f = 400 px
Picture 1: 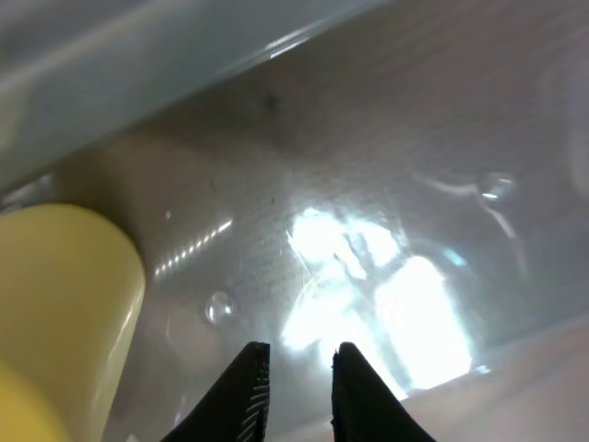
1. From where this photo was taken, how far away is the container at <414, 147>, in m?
0.14
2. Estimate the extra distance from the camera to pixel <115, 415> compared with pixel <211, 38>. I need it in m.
0.05
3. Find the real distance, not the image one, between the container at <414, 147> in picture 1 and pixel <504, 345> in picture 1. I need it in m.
0.10
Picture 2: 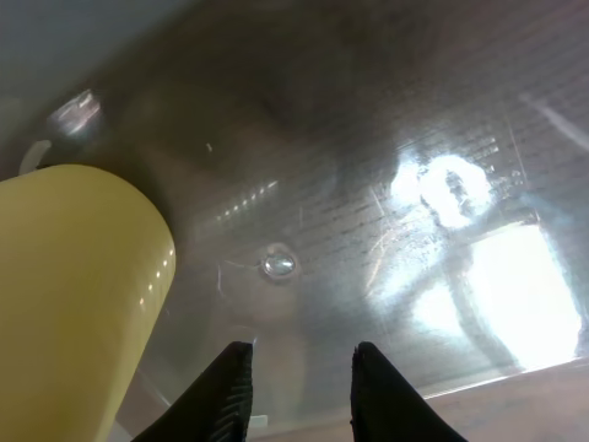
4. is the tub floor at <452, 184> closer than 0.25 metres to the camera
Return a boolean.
true
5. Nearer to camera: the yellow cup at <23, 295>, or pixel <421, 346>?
yellow cup at <23, 295>
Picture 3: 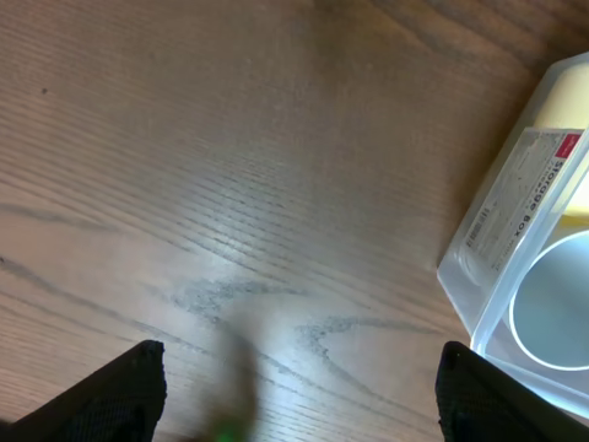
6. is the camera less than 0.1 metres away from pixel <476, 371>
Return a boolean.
true
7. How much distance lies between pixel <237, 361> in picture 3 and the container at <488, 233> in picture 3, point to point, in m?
0.20
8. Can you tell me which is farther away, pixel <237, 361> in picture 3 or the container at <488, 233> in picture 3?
pixel <237, 361> in picture 3
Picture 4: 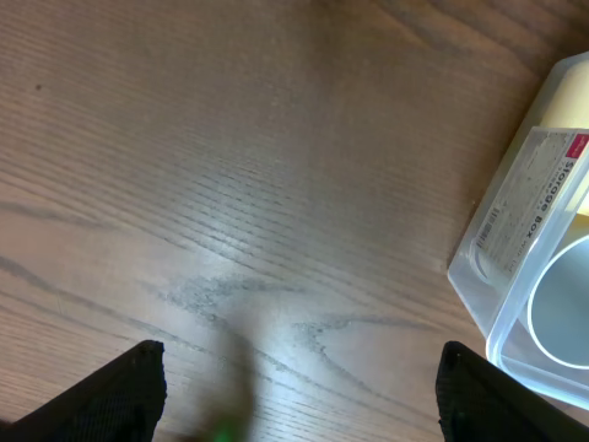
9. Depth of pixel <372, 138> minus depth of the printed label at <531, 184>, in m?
0.05
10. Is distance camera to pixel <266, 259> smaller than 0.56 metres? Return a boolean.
true
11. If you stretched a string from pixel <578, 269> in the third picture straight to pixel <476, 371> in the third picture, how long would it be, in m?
0.19
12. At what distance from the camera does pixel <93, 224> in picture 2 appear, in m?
0.10
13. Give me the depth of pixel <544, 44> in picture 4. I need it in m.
0.24
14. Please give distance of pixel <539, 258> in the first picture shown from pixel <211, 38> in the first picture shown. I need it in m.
0.15
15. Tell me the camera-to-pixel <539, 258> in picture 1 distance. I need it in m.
0.16
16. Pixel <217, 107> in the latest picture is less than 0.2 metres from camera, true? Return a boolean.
false
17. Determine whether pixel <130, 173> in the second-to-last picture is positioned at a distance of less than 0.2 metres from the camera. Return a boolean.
false
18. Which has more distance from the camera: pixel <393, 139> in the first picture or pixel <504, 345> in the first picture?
pixel <504, 345> in the first picture
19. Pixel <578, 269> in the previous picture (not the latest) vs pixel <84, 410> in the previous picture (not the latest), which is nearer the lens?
pixel <84, 410> in the previous picture (not the latest)
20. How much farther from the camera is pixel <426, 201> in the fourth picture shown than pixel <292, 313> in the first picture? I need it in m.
0.11
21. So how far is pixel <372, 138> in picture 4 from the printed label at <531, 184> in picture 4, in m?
0.10
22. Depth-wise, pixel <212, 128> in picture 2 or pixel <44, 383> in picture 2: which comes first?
pixel <44, 383> in picture 2
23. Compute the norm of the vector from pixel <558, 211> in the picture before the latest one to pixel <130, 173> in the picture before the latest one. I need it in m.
0.25
